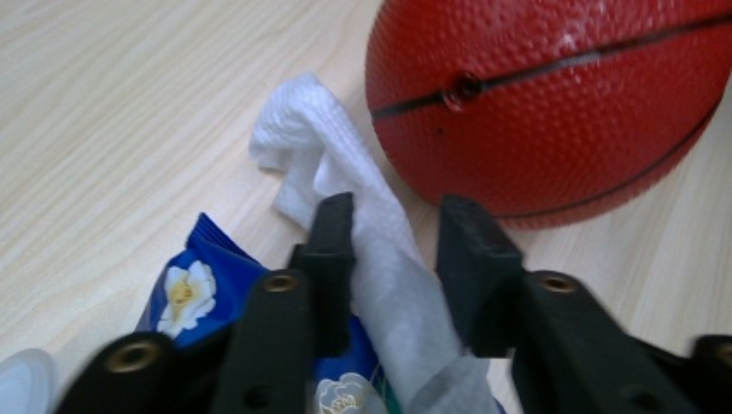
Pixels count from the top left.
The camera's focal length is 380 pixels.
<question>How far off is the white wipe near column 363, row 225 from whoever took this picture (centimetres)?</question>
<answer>11 centimetres</answer>
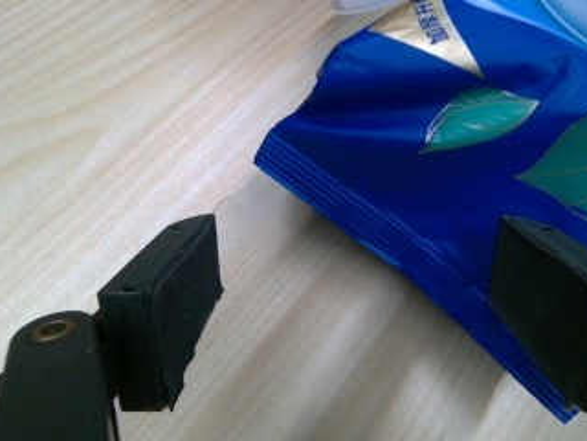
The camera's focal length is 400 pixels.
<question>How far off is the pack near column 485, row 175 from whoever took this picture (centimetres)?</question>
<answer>9 centimetres</answer>
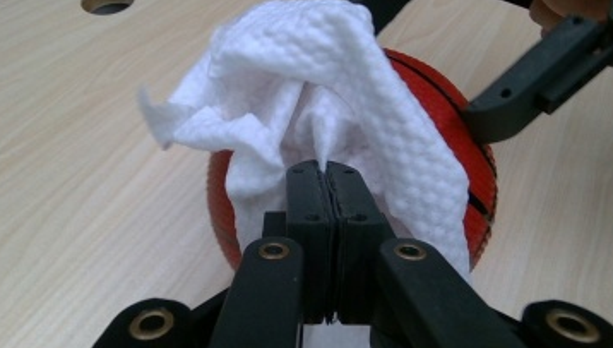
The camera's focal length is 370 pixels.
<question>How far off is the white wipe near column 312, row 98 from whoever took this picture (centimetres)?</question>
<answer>11 centimetres</answer>
